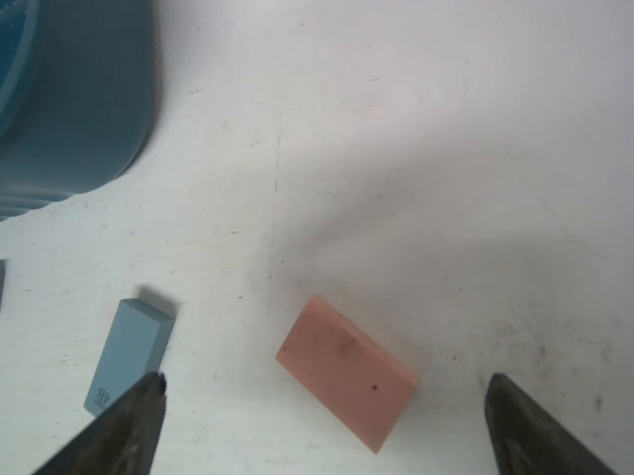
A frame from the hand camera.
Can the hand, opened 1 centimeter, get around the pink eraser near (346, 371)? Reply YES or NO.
NO
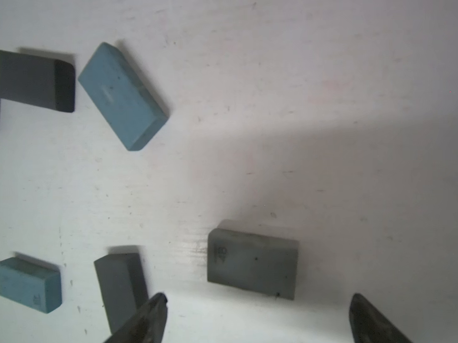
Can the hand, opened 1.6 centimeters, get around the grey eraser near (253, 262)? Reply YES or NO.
NO
